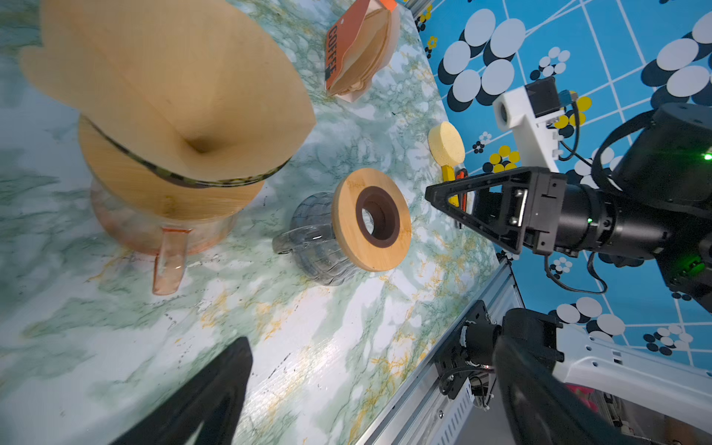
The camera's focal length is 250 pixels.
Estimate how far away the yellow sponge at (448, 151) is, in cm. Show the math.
Real span ~ 9.4 cm
Opposite edges: (436, 126), (456, 165)
Apparent span = sqrt((456 - 436)**2 + (165 - 126)**2) = 44 px
Depth = focal length * real span / apparent span = 250 * 9.4 / 44 = 53.4 cm
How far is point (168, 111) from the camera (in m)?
0.14
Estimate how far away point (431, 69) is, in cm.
68.9
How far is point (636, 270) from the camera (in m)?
0.53
